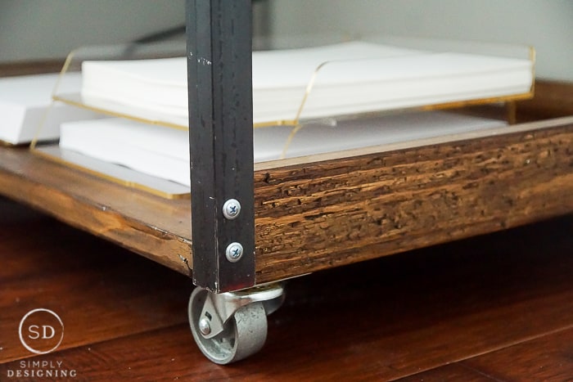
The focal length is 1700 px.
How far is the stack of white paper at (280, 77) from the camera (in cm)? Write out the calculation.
Opposite edges: (84, 100), (533, 63)
Actual size: about 29.6 cm
Size in the image = sqrt((533 - 84)^2 + (100 - 63)^2) = 451 px
Distance from the camera = focal length * actual size / size in the image = 1700 * 29.6 / 451 = 111.6 cm
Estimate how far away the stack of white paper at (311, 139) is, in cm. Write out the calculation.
Opposite edges: (59, 137), (505, 125)
Actual size: about 29.4 cm
Size in the image = sqrt((505 - 59)^2 + (137 - 125)^2) = 446 px
Distance from the camera = focal length * actual size / size in the image = 1700 * 29.4 / 446 = 112.1 cm
